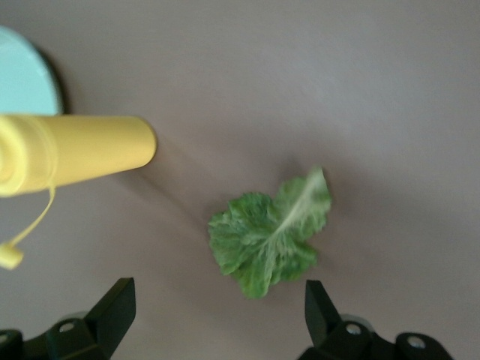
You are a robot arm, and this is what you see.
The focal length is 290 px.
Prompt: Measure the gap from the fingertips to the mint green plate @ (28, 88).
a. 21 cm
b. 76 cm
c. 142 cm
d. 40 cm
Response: d. 40 cm

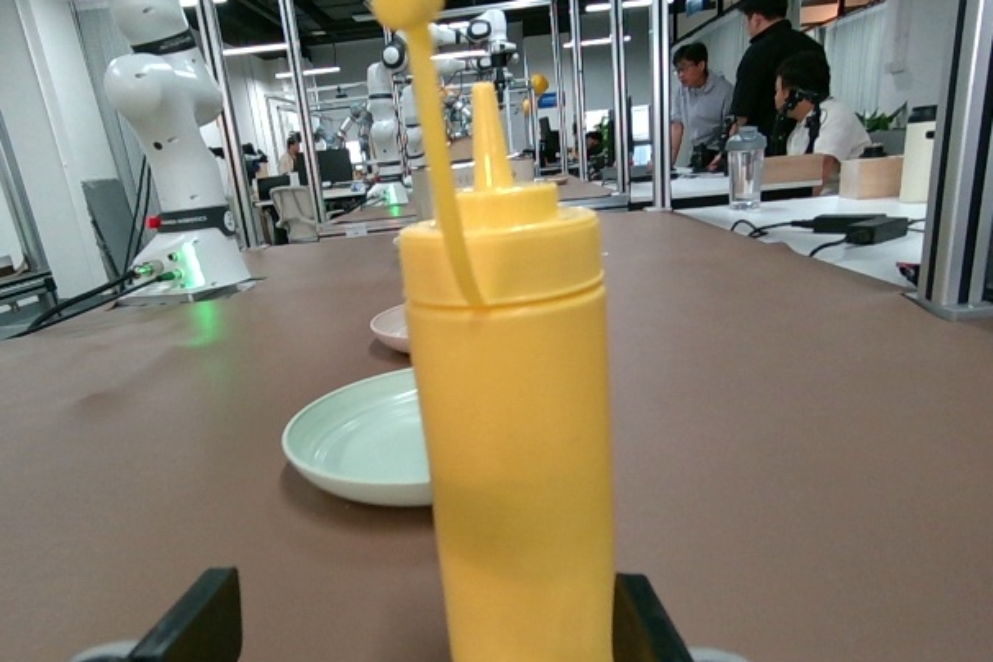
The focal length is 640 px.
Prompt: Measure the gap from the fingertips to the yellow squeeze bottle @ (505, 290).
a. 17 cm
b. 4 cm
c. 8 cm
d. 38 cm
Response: c. 8 cm

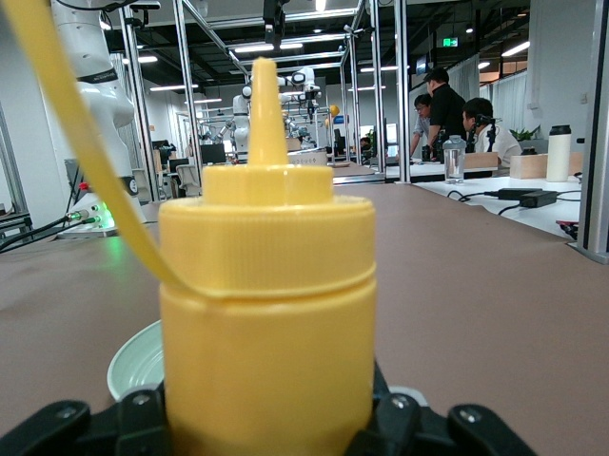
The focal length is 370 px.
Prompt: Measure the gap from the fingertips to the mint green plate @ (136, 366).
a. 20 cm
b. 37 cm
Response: a. 20 cm

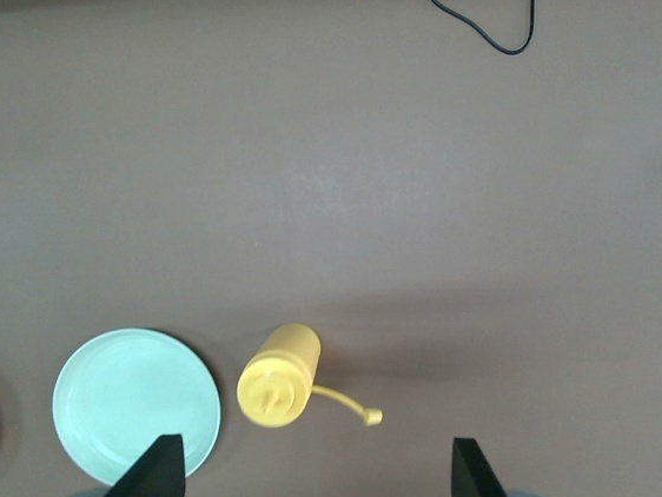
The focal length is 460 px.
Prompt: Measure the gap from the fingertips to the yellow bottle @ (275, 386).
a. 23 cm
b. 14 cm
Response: a. 23 cm

